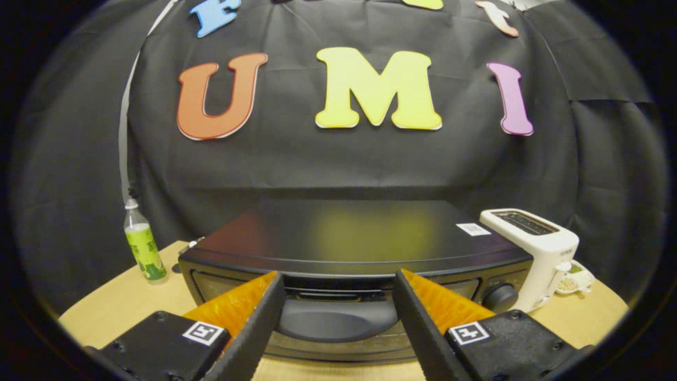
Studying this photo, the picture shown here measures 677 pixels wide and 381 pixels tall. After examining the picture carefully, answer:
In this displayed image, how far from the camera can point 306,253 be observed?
0.176 m

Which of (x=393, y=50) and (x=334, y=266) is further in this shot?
(x=393, y=50)

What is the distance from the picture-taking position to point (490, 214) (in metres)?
0.343

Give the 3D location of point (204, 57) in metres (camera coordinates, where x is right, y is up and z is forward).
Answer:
(-0.442, 0.499, 0.489)

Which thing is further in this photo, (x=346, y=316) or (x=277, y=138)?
(x=277, y=138)

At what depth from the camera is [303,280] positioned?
14.2cm

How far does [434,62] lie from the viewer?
51.2 centimetres

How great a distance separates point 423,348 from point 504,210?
0.399 m

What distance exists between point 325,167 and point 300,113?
0.566ft

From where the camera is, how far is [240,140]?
520 mm

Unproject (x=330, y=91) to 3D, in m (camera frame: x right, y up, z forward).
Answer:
(-0.020, 0.290, 0.519)

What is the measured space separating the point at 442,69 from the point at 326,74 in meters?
0.346

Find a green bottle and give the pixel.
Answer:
(143,246)

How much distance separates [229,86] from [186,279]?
0.587 meters

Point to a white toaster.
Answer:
[540, 246]

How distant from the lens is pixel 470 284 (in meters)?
0.137

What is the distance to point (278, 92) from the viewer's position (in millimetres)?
516

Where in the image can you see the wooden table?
[120,305]

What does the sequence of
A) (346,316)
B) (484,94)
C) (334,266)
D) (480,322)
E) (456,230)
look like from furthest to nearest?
1. (484,94)
2. (456,230)
3. (334,266)
4. (346,316)
5. (480,322)

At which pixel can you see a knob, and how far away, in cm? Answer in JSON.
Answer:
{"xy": [500, 296], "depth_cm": 12.8}

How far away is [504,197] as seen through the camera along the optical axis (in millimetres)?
538
